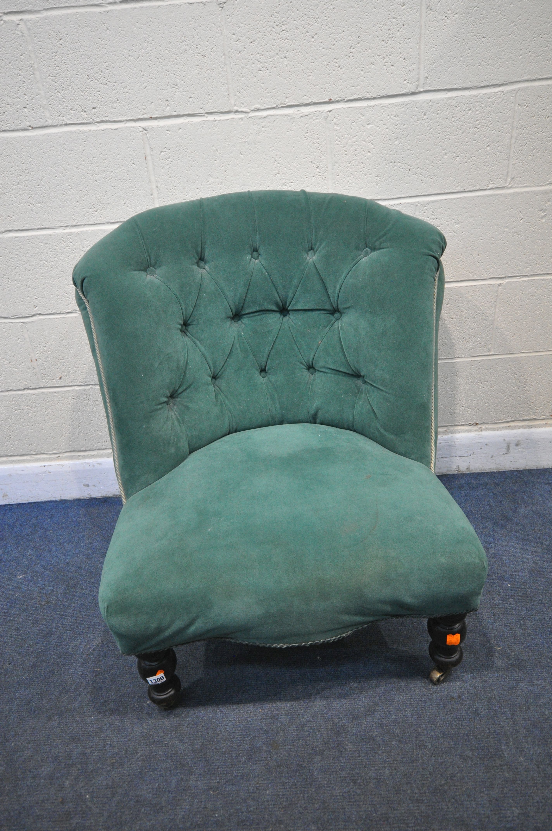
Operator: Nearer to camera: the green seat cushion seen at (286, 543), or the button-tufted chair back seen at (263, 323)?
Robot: The green seat cushion
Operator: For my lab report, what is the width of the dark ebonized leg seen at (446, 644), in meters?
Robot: Approx. 0.053 meters
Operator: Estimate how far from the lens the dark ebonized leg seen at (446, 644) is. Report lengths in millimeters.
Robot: Approx. 1097 millimeters
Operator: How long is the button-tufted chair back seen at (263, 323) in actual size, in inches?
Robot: Approx. 26.1 inches
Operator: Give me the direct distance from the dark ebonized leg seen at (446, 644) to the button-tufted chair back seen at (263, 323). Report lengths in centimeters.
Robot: Approx. 67.6 centimeters
